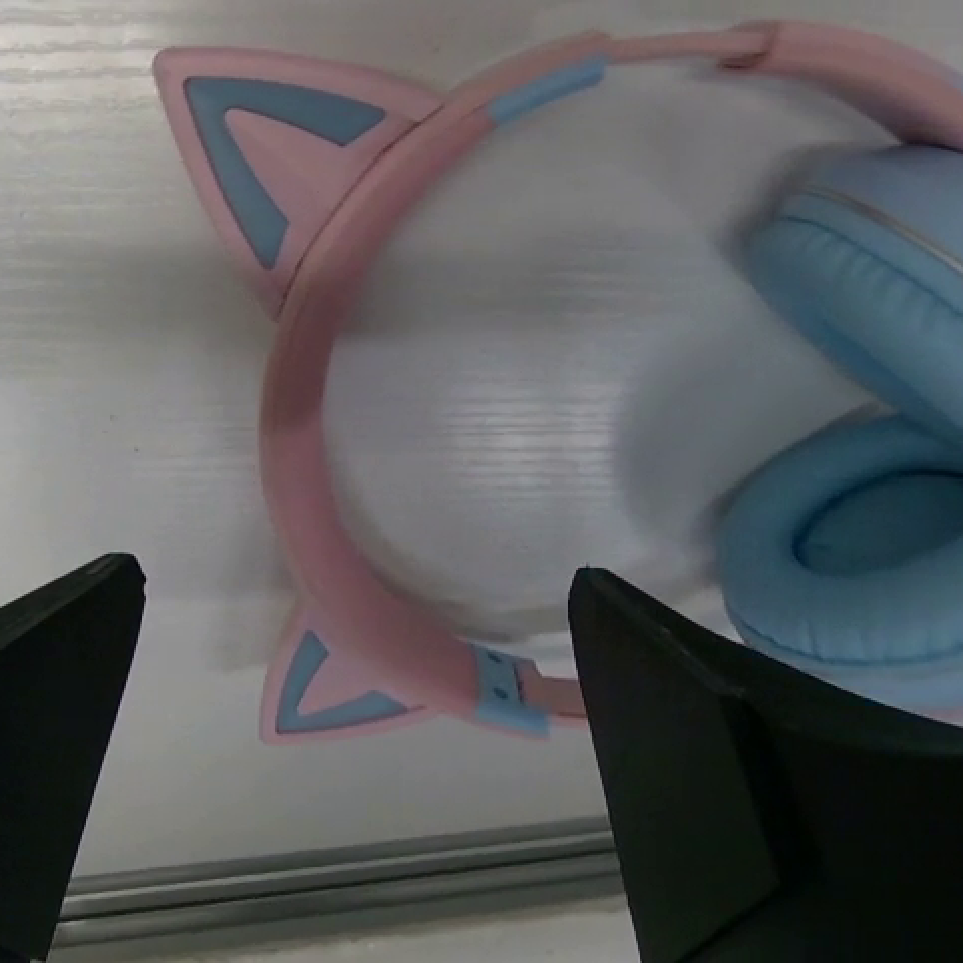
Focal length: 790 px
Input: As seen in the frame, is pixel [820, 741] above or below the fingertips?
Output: In the frame, pixel [820, 741] is below the fingertips.
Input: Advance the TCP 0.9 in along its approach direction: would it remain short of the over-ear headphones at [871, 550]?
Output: yep
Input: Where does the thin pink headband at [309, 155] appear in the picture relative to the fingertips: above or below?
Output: In the picture, the thin pink headband at [309, 155] is above the fingertips.
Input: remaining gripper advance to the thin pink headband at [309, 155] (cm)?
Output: Something like 6.9 cm.
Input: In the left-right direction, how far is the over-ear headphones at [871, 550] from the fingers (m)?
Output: 0.131 m to the right to line up with the over-ear headphones at [871, 550].
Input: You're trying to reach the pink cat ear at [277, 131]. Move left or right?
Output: Left, judging by the image.
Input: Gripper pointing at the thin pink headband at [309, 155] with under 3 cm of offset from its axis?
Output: nope
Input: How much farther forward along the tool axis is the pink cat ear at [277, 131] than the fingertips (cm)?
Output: 7.1 cm ahead.
